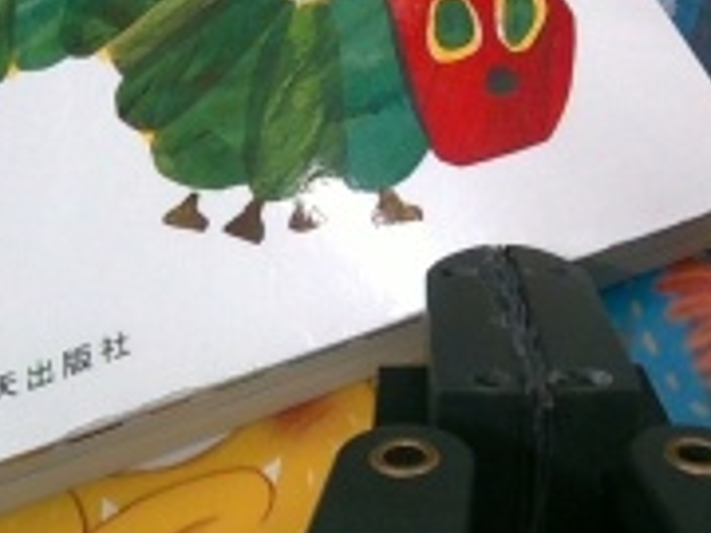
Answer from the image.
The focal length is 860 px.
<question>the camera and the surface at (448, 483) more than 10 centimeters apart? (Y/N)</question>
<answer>N</answer>
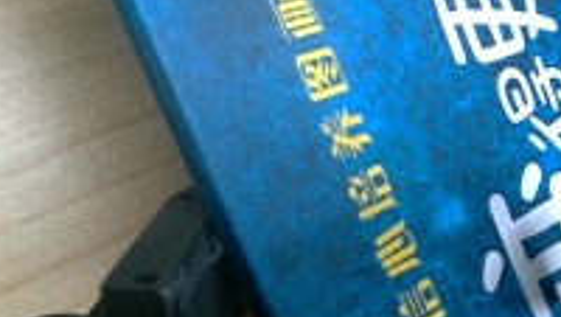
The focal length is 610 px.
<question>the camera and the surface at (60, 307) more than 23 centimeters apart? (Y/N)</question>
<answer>N</answer>
